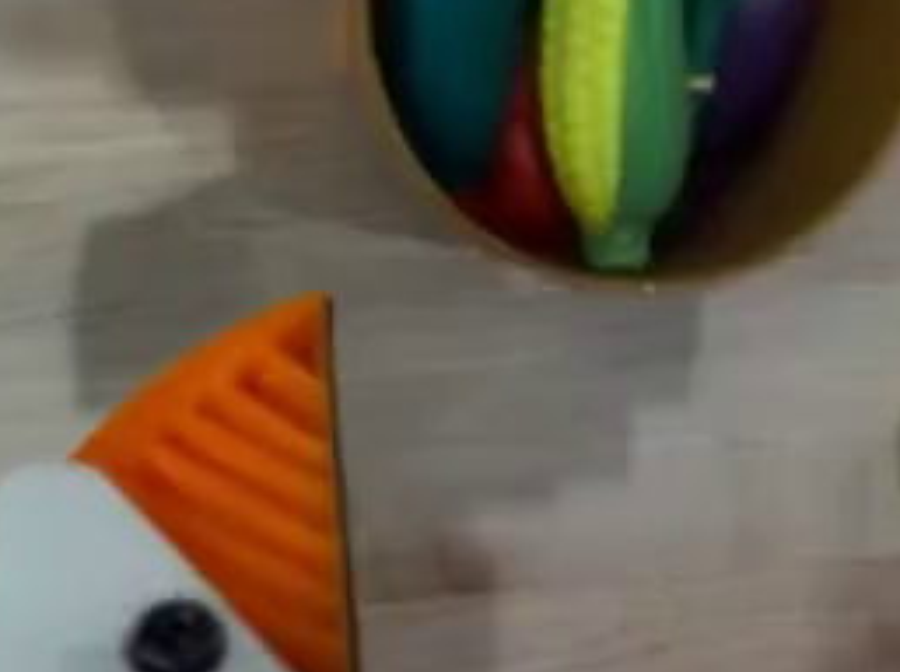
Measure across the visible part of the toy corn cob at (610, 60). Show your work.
Physical size ≈ 3.3 cm
Endpoints: (540, 60), (684, 62)
Size in the image = √((684 − 540)² + (62 − 60)²) = 144 px
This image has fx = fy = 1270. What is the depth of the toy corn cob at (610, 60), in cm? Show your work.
Depth = focal length × physical size ÷ size in the image = 1270 × 3.3 ÷ 144 = 29.1 cm
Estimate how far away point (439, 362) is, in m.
0.39
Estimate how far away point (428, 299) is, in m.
0.39
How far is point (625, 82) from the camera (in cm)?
28.8
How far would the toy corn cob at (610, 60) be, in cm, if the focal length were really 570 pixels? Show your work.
Depth = focal length × physical size ÷ size in the image = 570 × 3.3 ÷ 144 = 13.1 cm
